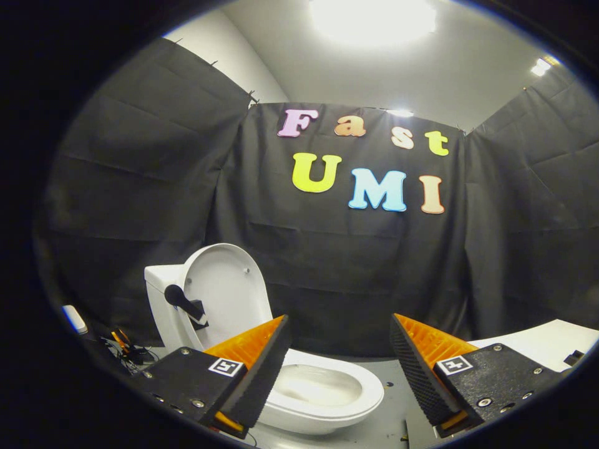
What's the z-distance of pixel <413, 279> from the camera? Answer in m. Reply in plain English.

I'd say 1.090 m.

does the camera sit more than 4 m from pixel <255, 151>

No.

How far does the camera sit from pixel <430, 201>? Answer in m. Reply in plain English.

Maybe 1.182 m.

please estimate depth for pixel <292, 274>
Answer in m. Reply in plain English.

1.261 m, roughly.

